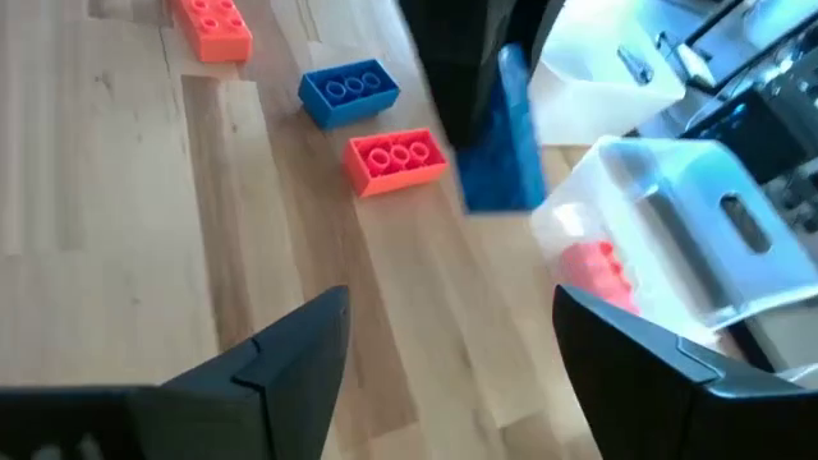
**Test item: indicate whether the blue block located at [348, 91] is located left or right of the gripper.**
left

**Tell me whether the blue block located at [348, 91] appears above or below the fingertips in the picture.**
above

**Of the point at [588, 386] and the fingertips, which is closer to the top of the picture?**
the fingertips

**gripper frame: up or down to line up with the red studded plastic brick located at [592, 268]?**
down

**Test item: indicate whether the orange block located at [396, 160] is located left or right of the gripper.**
left

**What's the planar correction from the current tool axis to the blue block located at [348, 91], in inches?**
left: 2.3 / up: 1.8

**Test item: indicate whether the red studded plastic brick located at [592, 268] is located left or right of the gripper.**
right

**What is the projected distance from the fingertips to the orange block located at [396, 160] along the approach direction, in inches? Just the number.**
6.7

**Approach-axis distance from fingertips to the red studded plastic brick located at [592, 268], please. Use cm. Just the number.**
16.0

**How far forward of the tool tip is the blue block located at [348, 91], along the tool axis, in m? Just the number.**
0.198

